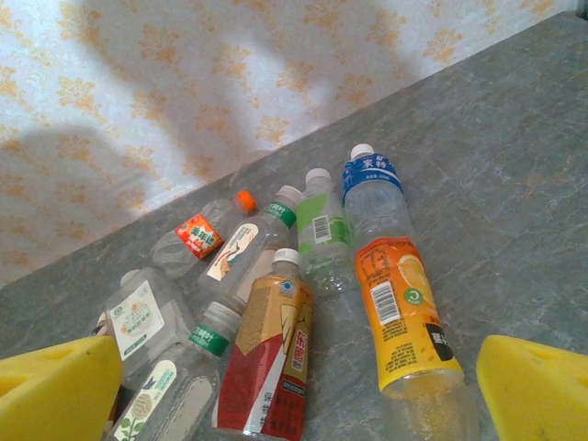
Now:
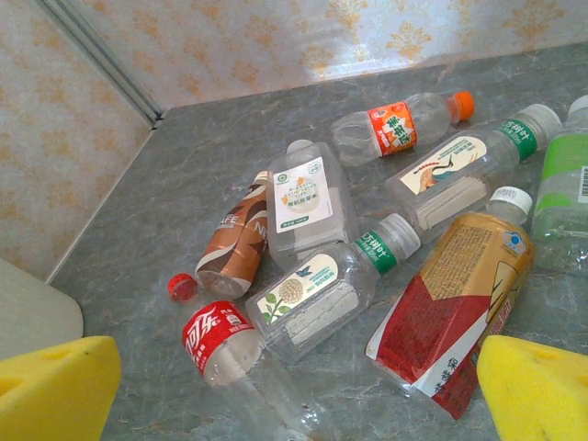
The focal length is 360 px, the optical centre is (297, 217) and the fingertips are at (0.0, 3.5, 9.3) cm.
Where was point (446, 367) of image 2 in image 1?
[264, 402]
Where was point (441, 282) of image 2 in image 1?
[247, 339]
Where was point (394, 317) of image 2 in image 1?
[224, 384]
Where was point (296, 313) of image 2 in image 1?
[150, 424]
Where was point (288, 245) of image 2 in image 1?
[134, 367]
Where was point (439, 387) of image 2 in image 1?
[263, 420]
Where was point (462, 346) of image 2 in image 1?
[272, 380]
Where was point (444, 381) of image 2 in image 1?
[265, 414]
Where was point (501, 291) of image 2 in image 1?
[288, 326]
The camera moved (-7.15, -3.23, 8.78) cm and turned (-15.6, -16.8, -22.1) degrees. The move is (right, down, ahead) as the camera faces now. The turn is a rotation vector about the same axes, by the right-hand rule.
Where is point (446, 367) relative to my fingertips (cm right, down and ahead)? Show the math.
In image 1: (264, 402)
Lens distortion: small
Corrected for the turn = (264, 402) rotated by (15.6, 16.8, 22.1) degrees = (323, 288)
Parallax in x = 323 - 446 = -123 px
Pixels from centre = 323 - 297 = 26 px
Depth = (focal length * move right - pixels from centre * move ahead) / parallax = (360 * (-7.15) - 26 * 8.78) / (-123) = (-2574 - 228.28) / (-123) = -2802.28 / (-123) = 22.8 cm
Right of the camera = (x - centre x) * depth / focal length = (446 - 297) * 22.8 / 360 = 9.4 cm
Down from the camera = (y - centre y) * depth / focal length = (367 - 217) * 22.8 / 360 = 9.5 cm
Offset = (right, down, depth) - fingertips = (9.4, 9.5, 22.8) - (0.0, 3.5, 9.3) = (9.4, 6.0, 13.5) cm
If I closed now, would that point be between the fingertips? no
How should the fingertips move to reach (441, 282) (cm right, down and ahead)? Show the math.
In image 1: (247, 339)
Lens distortion: small
Corrected for the turn = (247, 339) rotated by (15.6, 16.8, 22.1) degrees = (329, 231)
Parallax in x = 329 - 441 = -112 px
Pixels from centre = 329 - 297 = 32 px
Depth = (focal length * move right - pixels from centre * move ahead) / parallax = (360 * (-7.15) - 32 * 8.78) / (-112) = (-2574 - 280.96) / (-112) = -2854.96 / (-112) = 25.5 cm
Right of the camera = (x - centre x) * depth / focal length = (441 - 297) * 25.5 / 360 = 10.2 cm
Down from the camera = (y - centre y) * depth / focal length = (282 - 217) * 25.5 / 360 = 4.6 cm
Offset = (right, down, depth) - fingertips = (10.2, 4.6, 25.5) - (0.0, 3.5, 9.3) = (10.2, 1.1, 16.2) cm
If I closed now, would that point be between the fingertips? no
